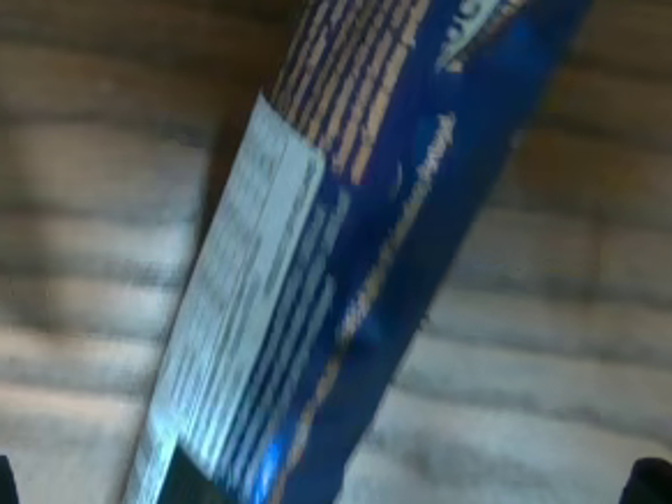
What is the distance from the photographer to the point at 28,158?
0.330 ft

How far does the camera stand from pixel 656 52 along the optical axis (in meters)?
0.09

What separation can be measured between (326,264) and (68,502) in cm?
8.0

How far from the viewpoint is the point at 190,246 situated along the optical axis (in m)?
0.11

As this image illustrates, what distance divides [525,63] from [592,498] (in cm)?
8.2

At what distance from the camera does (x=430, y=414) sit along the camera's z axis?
0.12 meters

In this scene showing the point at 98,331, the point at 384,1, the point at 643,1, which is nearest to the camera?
the point at 384,1

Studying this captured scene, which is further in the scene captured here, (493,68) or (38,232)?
(38,232)

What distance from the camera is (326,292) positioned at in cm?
7.7

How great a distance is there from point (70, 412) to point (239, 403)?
0.152 ft

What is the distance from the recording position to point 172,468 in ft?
0.32

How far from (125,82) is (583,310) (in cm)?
7.2

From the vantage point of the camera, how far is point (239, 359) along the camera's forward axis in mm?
84

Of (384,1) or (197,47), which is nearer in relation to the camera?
(384,1)

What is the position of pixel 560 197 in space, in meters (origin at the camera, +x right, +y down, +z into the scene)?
(0.030, -0.007, 0.103)

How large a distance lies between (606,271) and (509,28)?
50 millimetres

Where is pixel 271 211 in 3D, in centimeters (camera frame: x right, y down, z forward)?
(-0.7, -0.4, 7.8)

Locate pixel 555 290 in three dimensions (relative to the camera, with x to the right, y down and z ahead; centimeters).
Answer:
(3.1, 0.5, 10.9)

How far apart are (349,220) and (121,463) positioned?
2.88 inches

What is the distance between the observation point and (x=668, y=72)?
9.5cm

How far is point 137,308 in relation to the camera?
4.36 inches

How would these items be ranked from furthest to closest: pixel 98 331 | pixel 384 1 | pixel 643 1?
pixel 98 331 > pixel 643 1 > pixel 384 1
